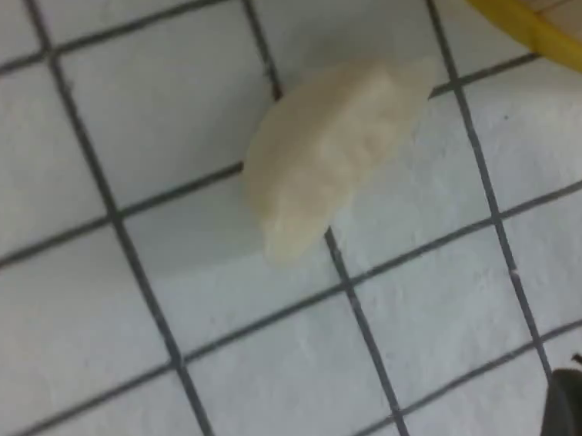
**does point 349,241 exceed 0.33 m in distance from the camera
Write 1 for yes and 0 for no.**
0

**What's the camera's distance to point 270,94? Round it.**
0.18 m.

**How far does the camera sit from point 322,375? Round it.**
0.19 m.

**Give me the range from the camera to point 477,1. Round it.**
0.19 m.

**Point 126,384 is how far from the camera? Round it.**
0.18 m.

**So how far away from us is point 409,321 in this picture? Round it.**
0.19 m.

